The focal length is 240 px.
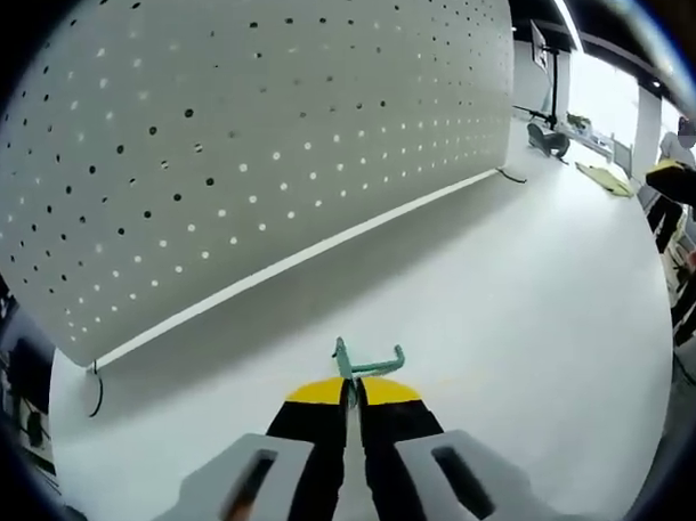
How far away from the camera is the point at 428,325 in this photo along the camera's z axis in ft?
0.530

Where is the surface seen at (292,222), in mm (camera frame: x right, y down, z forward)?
(-47, -32, 199)

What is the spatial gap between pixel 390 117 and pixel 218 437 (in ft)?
0.939

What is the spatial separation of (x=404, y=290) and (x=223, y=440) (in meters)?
0.174

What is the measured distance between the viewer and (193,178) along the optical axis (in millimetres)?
131

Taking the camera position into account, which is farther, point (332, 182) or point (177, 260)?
point (332, 182)

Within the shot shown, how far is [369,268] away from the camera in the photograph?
21.0 centimetres

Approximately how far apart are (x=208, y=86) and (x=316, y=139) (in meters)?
0.093

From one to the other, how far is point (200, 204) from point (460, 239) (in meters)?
0.236

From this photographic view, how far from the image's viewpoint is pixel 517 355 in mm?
131

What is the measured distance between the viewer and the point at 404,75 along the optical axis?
0.171 m

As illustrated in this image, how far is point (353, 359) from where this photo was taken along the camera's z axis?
14.8 cm

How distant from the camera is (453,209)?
10.75 inches

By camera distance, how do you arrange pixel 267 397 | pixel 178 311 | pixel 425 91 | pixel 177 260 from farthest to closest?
pixel 425 91 → pixel 178 311 → pixel 177 260 → pixel 267 397

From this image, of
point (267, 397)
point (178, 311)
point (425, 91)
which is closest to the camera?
point (267, 397)

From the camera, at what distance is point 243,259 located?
0.617 feet

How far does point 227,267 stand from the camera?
0.183 metres

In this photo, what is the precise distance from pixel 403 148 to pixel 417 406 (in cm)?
22.5

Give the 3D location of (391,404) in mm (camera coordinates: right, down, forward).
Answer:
(16, 52, 75)

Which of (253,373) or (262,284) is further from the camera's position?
(262,284)

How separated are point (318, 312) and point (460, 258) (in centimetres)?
13.7

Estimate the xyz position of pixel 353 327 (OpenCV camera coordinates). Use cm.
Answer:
(0.4, 4.8, 16.7)

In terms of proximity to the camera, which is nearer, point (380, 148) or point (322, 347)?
point (322, 347)
